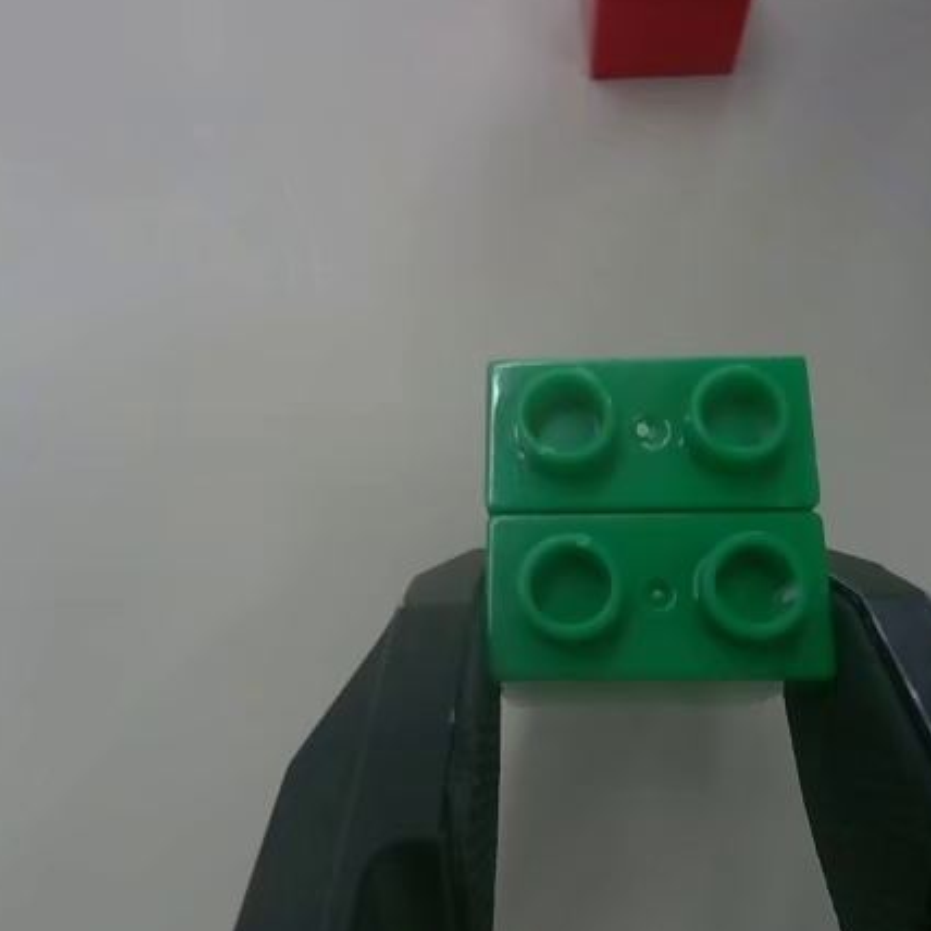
length (the green cube at (684, 431)) = 3.3 cm.
width of the green cube at (684, 431) in scene = 1.6 cm.
3D distance between the red cube at (651, 29) and the green cube at (684, 431) = 12.5 cm.
distant one of the green cube at (684, 431), the red cube at (651, 29) = The red cube.
